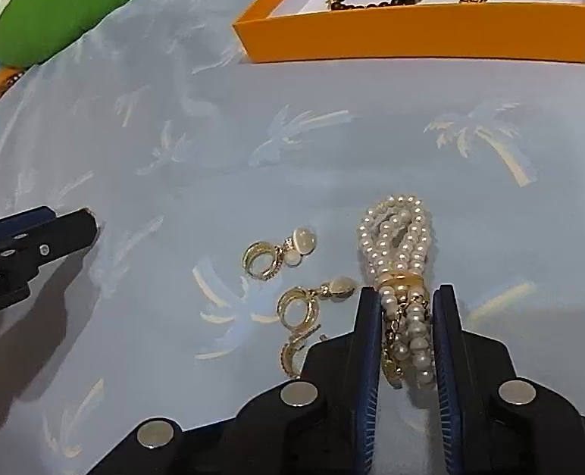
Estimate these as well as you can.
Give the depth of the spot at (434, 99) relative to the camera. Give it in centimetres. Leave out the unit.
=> 19.5
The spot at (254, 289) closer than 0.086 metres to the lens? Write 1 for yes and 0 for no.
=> 0
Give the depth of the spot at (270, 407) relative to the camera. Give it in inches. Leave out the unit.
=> 3.2
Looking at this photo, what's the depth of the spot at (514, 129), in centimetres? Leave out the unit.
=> 16.6
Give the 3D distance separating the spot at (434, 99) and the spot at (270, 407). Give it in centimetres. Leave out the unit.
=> 16.2
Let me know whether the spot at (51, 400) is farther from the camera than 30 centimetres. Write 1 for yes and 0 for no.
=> 0
